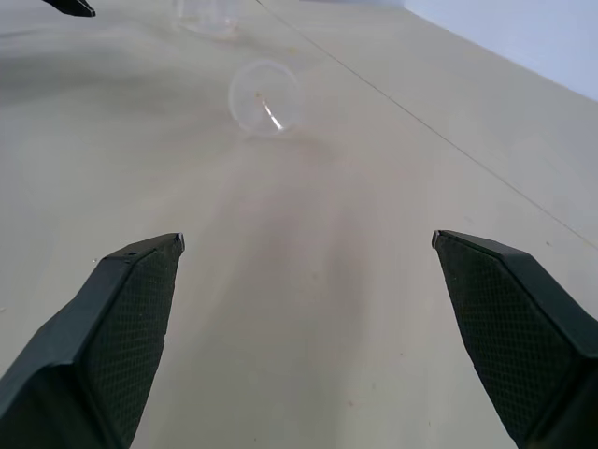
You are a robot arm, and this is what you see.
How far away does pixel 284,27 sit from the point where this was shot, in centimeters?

53.0 centimeters.

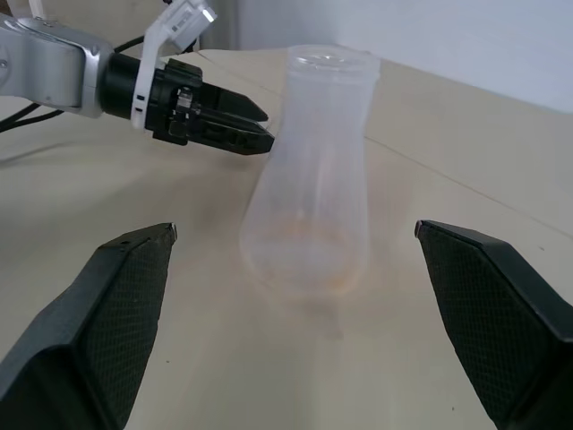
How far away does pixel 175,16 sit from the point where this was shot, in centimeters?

23.9 centimeters.

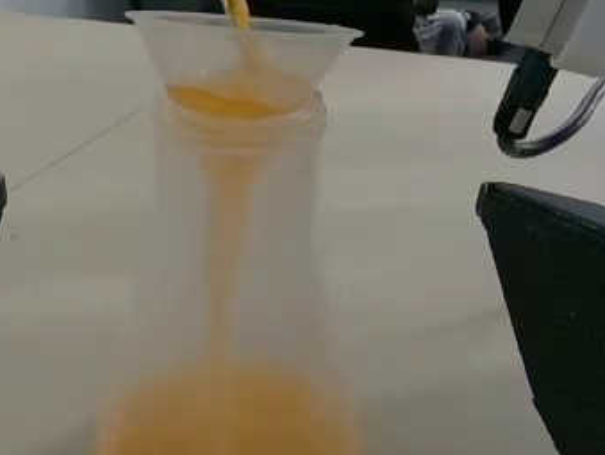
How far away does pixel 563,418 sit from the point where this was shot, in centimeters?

8.7 centimeters.

